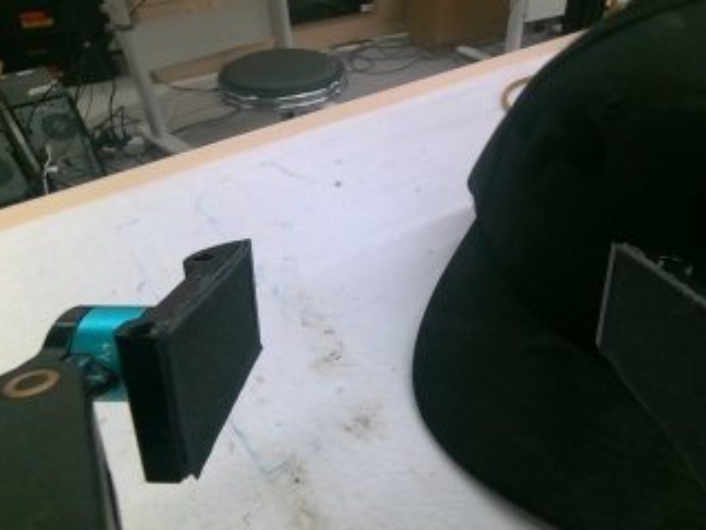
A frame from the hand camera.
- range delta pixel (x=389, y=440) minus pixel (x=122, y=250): -112 mm
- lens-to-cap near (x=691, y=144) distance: 182 mm
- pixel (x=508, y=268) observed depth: 250 mm
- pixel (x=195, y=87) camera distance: 2392 mm
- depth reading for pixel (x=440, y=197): 337 mm
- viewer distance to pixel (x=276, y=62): 1253 mm
